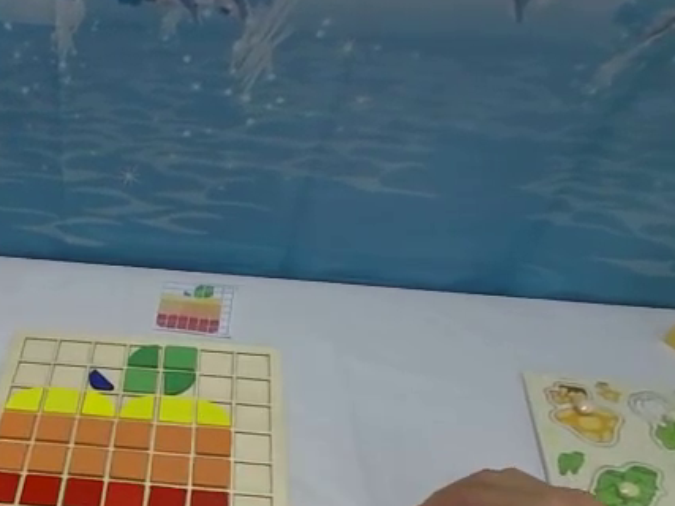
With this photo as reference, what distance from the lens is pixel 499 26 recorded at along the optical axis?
0.572 metres

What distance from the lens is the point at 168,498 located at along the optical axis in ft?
1.596

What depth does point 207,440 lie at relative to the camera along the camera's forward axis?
0.530m

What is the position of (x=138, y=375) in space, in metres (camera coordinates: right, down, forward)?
(-0.152, 0.104, 0.569)

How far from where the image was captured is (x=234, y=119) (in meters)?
0.588

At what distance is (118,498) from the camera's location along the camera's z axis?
1.562 ft

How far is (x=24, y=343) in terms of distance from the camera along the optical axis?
574 millimetres

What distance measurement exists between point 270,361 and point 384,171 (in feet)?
0.620

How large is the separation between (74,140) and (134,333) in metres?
0.179

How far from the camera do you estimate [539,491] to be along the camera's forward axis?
44.9cm

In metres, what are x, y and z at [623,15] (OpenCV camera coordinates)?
(0.172, -0.163, 0.583)

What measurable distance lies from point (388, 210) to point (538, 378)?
0.191 metres

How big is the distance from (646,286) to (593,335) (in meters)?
0.076

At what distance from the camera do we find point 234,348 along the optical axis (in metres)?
0.614

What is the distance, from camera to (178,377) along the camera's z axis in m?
0.576

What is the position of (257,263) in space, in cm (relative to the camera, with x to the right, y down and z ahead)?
(-7.2, 0.9, 70.3)
